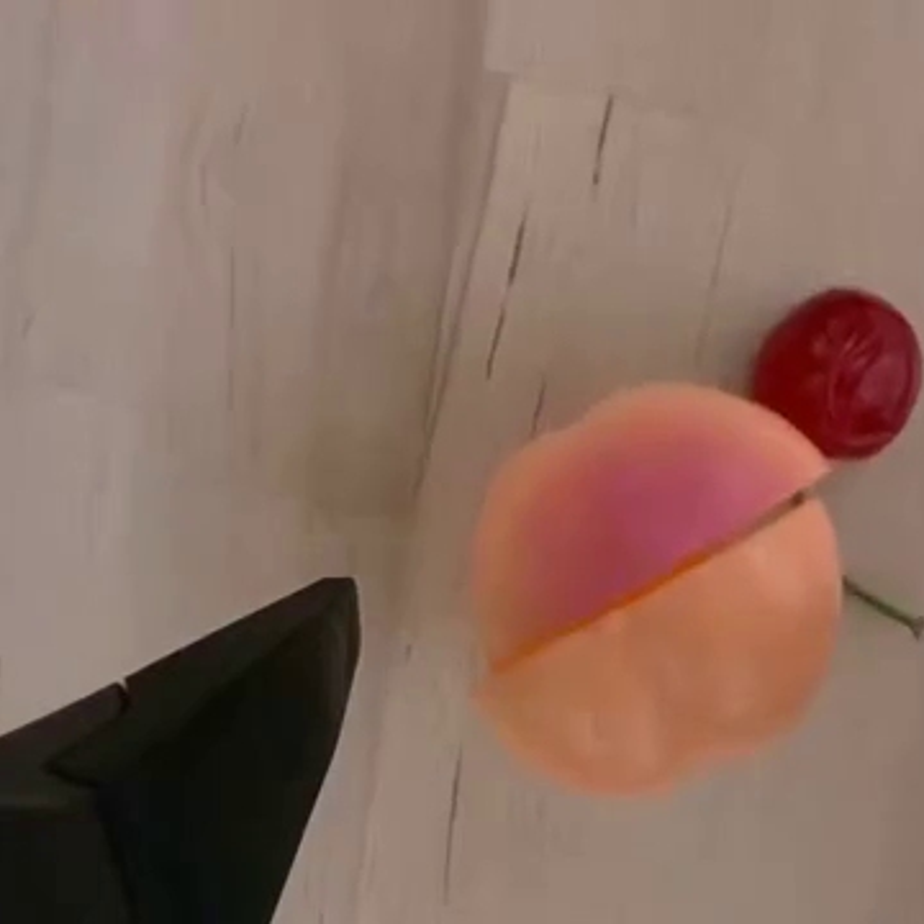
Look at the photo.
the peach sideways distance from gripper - 2 mm to the left
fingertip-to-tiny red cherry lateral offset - 27 mm to the right
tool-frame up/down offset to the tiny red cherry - 28 mm up
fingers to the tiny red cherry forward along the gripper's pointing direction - 24 mm
